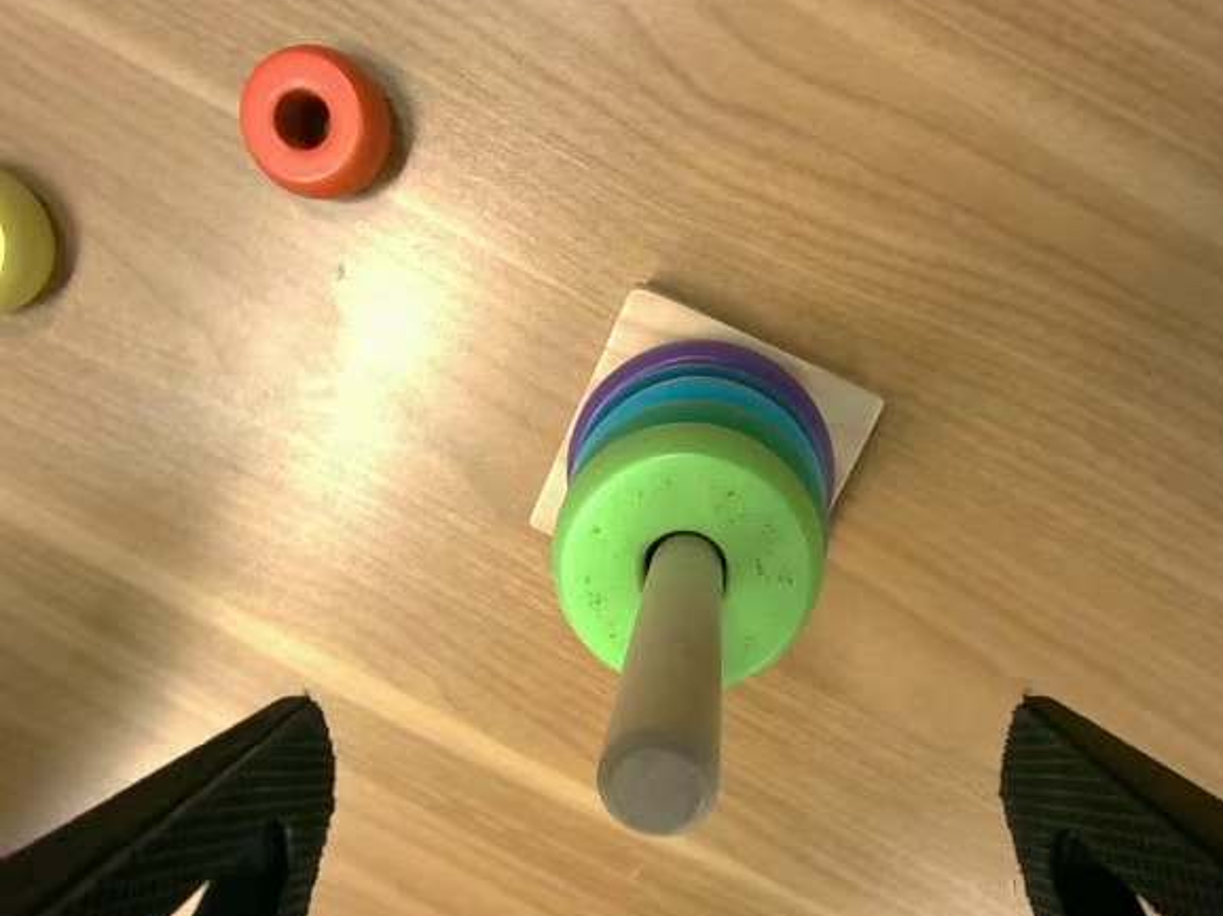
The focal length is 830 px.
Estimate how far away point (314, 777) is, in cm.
9.2
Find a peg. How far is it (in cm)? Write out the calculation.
Location: (671, 673)
Opposite edges: (621, 673), (721, 697)
Size in the image = sqrt((721 - 621)^2 + (697 - 673)^2) = 103 px
Actual size: about 1.4 cm
Distance = focal length * actual size / size in the image = 830 * 1.4 / 103 = 11.3 cm
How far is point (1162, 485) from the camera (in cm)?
26.5
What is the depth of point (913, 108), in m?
0.25
